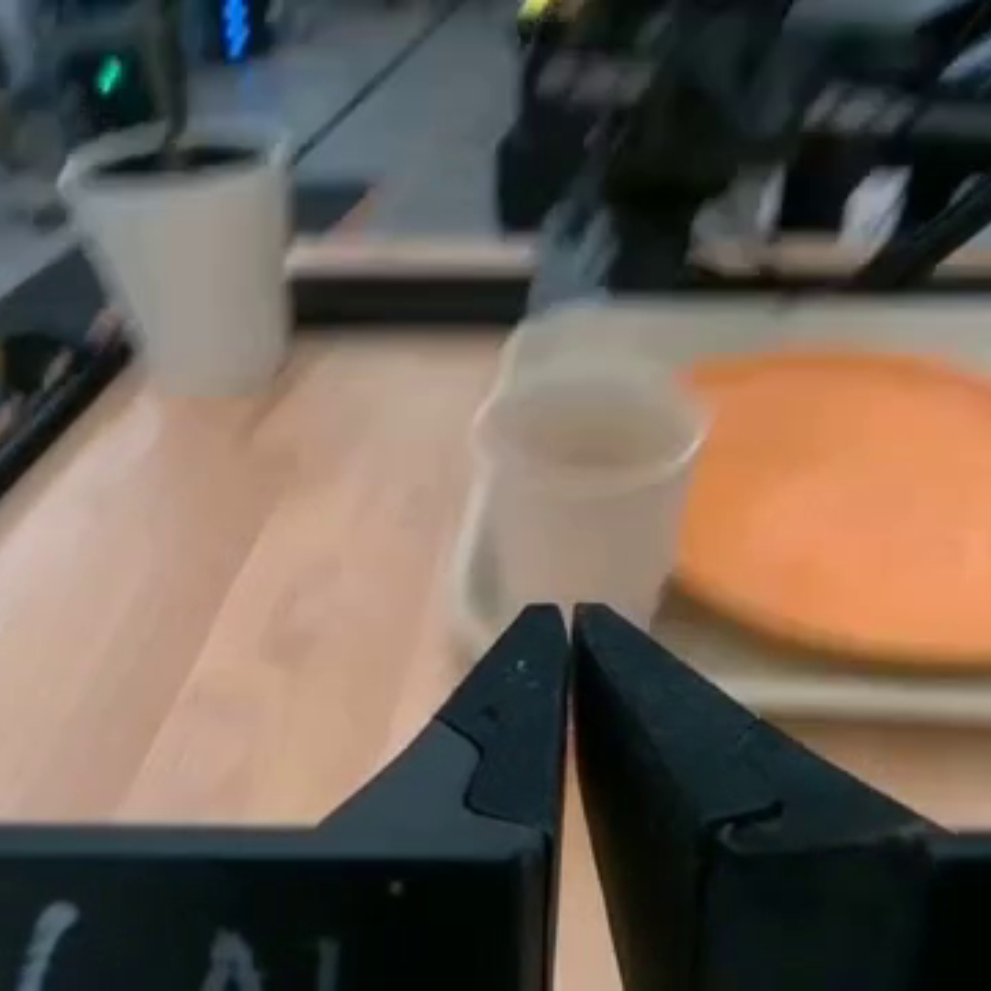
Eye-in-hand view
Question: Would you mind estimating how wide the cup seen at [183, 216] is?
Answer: Something like 11.1 cm.

